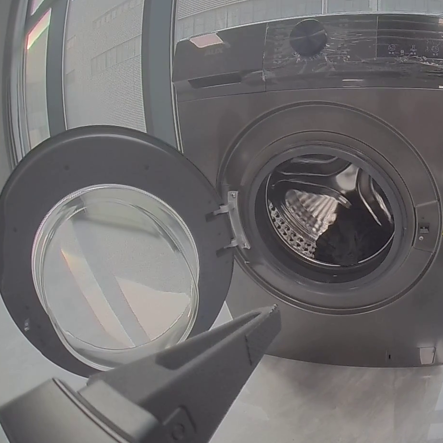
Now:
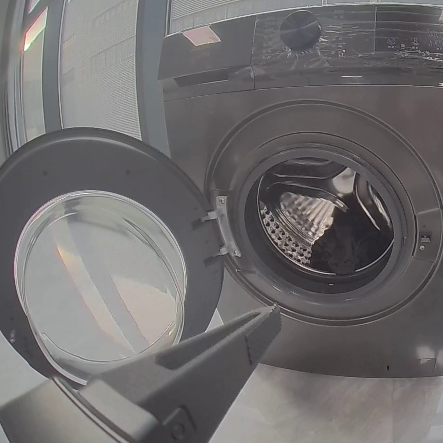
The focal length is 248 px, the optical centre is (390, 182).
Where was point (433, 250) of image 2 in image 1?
[431, 241]
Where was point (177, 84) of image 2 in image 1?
[191, 86]
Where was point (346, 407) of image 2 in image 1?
[349, 395]
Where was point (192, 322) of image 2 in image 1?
[203, 311]
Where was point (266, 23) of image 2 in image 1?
[277, 30]
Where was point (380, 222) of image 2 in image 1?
[382, 217]
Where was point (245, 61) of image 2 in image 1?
[257, 65]
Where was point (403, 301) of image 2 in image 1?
[403, 290]
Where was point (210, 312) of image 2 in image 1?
[219, 303]
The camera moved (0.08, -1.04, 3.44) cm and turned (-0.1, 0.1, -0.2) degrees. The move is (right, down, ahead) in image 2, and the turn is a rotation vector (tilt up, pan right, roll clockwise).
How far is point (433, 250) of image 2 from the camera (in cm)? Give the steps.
Same point in image 1: (431, 241)
Lens distortion: small
Corrected for the turn = (431, 241) rotated by (0.1, -0.1, 0.2) degrees = (430, 241)
Parallax in y = 241 − 250 = -9 px, too small to triangulate
Estimated depth ≈ 43.6 cm
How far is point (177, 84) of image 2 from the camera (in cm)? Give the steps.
Same point in image 1: (191, 86)
Lens distortion: too large to triangulate
Estimated depth ≈ 33.8 cm
